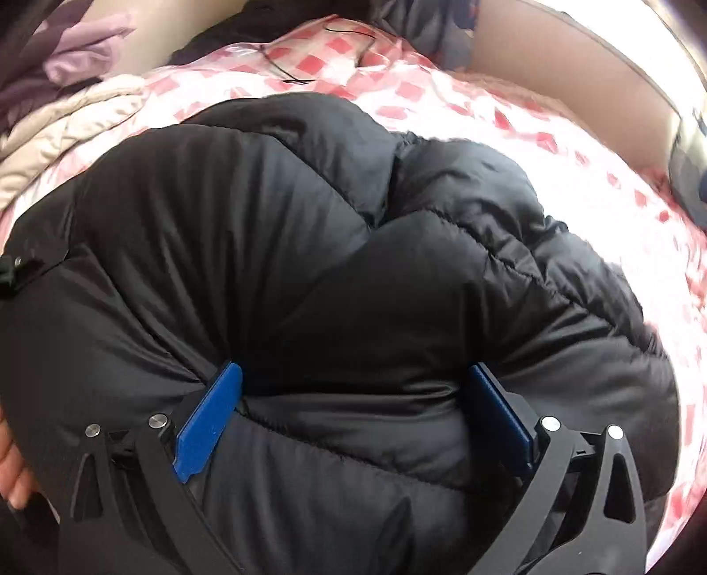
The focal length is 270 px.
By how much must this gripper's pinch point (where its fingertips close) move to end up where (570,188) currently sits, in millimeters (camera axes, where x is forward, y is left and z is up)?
(154, -320, 184)

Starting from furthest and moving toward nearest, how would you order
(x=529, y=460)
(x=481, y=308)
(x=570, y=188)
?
1. (x=570, y=188)
2. (x=481, y=308)
3. (x=529, y=460)

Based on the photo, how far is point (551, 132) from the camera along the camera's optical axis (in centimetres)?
36.3

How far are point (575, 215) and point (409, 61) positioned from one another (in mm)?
441

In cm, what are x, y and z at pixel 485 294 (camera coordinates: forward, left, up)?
(9.0, -4.8, -0.2)

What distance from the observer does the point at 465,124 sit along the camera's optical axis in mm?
347

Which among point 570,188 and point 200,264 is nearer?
point 200,264

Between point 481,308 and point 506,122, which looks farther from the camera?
point 506,122

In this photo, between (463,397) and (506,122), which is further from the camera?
(506,122)

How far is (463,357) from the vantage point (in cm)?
9.5

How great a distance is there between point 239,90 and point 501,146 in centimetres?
43.0

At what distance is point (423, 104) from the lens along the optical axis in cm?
37.4

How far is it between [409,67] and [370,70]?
0.310 ft

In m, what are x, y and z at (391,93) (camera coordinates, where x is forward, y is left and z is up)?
(0.385, -0.070, 0.341)

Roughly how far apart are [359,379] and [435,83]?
0.558 m

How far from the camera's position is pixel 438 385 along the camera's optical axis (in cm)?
9.4

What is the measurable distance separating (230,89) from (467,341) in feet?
1.632

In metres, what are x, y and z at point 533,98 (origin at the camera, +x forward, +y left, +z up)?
(0.453, -0.467, 0.489)

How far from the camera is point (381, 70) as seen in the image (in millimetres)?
390

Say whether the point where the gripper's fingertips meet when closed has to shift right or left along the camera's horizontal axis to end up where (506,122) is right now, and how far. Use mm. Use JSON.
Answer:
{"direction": "right", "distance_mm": 282}

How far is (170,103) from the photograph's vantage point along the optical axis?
10.33 inches

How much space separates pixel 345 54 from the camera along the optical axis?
0.435 metres

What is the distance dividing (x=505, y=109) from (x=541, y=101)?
23.3cm

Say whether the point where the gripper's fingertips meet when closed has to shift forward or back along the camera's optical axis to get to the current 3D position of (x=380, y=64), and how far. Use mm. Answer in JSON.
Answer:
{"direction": "forward", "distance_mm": 263}

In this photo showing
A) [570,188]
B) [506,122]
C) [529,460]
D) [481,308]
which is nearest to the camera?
[529,460]

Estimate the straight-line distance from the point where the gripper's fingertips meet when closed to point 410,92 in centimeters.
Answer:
48.2

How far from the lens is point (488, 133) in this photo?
33.9 cm
